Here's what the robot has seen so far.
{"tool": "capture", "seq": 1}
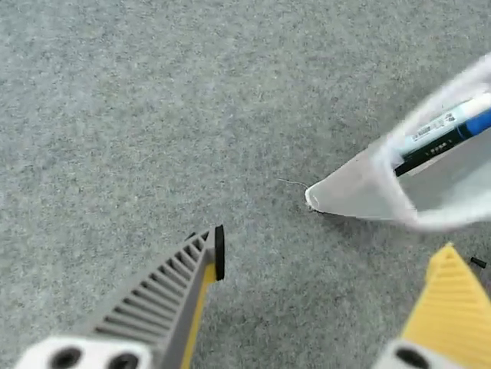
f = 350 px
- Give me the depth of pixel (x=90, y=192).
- 30.4 centimeters.
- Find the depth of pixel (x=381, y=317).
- 30.6 centimeters.
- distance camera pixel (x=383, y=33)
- 38.2 centimeters.
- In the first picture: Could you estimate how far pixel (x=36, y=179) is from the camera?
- 30.1 centimeters.
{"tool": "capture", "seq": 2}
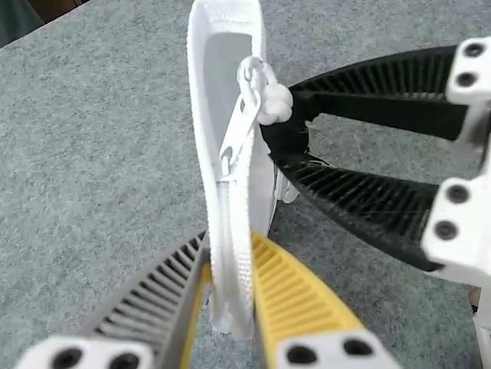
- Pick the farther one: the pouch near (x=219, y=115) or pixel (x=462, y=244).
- The pouch near (x=219, y=115).
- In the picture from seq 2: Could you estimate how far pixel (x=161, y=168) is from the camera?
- 34.4 centimeters.
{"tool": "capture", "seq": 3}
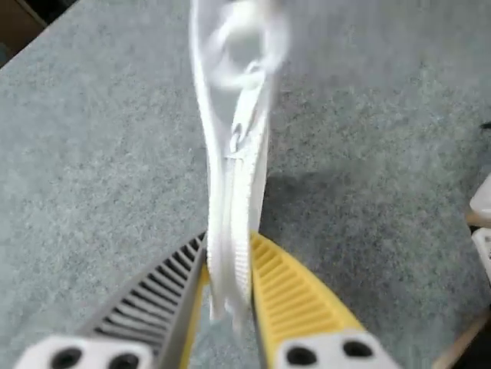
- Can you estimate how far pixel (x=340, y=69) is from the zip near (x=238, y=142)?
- 27.5 centimeters.
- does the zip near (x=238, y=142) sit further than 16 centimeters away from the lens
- No.
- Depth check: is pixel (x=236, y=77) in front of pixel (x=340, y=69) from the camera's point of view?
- Yes.
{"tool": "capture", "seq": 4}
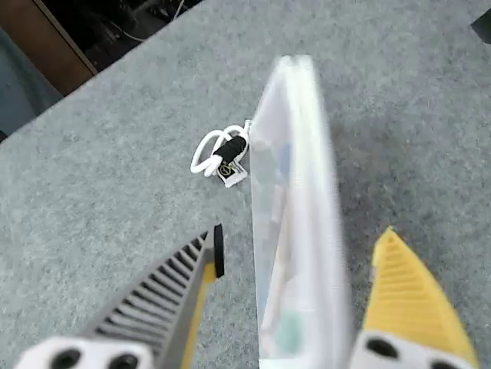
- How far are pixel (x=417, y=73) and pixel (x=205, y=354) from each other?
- 33.1 centimeters.
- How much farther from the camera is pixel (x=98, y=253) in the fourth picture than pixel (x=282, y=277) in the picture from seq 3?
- 23.4 centimeters.
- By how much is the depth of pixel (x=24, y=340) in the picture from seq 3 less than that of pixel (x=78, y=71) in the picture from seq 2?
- 7.3 centimeters.
